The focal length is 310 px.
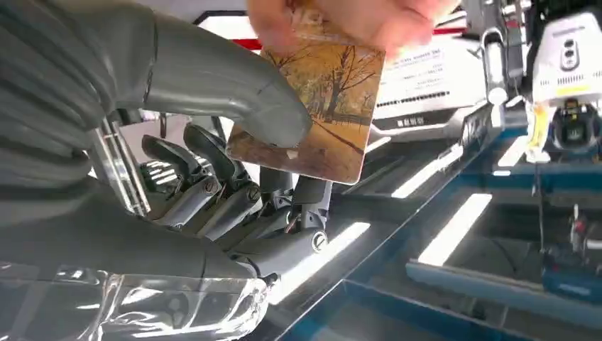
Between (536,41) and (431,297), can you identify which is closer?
(536,41)

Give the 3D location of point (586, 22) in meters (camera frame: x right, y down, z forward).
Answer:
(1.157, -0.613, 1.241)

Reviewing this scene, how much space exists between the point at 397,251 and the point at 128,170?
7.905 ft

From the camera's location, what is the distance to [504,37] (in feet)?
4.858

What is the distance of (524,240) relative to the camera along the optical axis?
8.590 feet

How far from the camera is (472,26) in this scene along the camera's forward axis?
2591mm

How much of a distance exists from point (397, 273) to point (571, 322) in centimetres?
108.2

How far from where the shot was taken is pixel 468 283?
207.1cm

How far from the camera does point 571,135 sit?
148.3 cm

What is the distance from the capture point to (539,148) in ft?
4.875

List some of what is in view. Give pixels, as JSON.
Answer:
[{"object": "card", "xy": [312, 114]}]

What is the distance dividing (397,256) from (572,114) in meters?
1.696

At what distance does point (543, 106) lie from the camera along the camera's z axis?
1.420m

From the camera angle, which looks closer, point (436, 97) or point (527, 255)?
point (527, 255)

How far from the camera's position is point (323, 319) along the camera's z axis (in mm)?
2200

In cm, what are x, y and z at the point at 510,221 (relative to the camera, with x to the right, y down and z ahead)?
(198.9, 45.7, 288.9)

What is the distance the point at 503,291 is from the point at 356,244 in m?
1.426

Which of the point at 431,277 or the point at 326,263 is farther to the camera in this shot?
the point at 326,263
